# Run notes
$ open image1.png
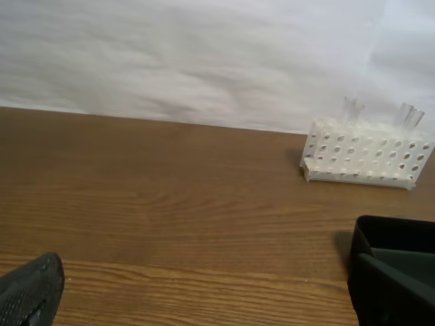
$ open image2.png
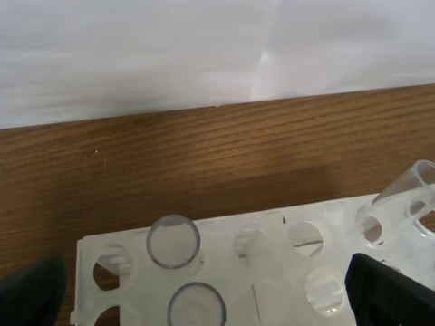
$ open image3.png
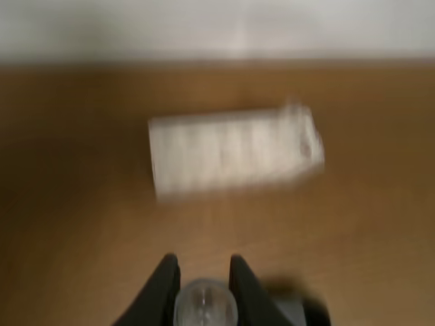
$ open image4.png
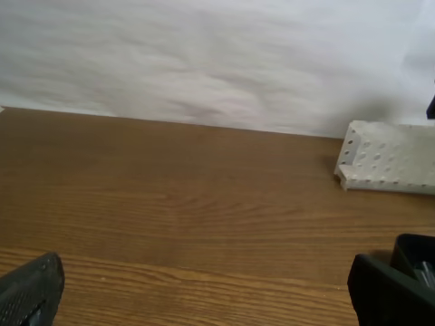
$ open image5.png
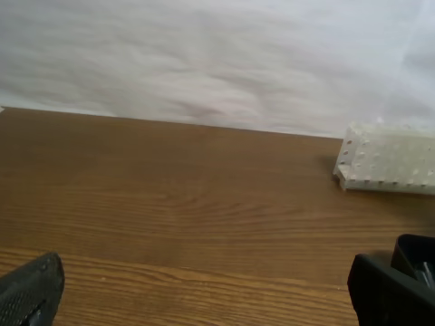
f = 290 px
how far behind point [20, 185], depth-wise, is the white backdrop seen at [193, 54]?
165mm
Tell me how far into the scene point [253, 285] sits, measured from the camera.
299mm
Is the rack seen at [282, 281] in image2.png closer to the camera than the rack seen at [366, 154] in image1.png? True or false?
true
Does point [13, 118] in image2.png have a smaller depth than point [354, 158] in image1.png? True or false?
true
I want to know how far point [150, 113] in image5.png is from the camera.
635mm
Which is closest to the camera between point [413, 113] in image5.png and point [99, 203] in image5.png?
point [99, 203] in image5.png
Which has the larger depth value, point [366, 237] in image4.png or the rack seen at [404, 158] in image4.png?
the rack seen at [404, 158] in image4.png
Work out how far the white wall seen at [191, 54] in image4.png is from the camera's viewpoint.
567mm
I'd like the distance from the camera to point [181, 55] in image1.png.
563mm
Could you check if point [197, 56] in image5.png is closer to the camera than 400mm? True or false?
false
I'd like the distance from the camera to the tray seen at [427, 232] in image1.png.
344mm
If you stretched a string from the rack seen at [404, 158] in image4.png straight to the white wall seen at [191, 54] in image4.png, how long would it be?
405mm
